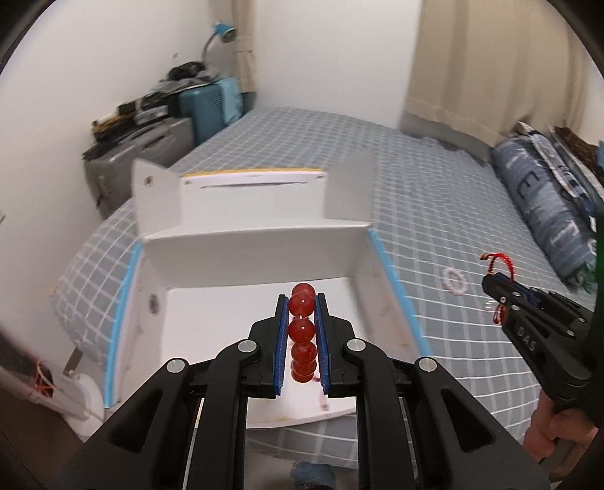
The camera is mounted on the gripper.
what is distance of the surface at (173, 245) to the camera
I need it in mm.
289 mm
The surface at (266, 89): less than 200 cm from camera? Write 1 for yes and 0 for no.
1
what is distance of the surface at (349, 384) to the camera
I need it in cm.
6.0 cm
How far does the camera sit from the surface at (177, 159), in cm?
80.6 cm
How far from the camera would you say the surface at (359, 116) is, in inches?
43.2 in
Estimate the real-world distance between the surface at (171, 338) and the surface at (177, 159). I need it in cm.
77.8 cm
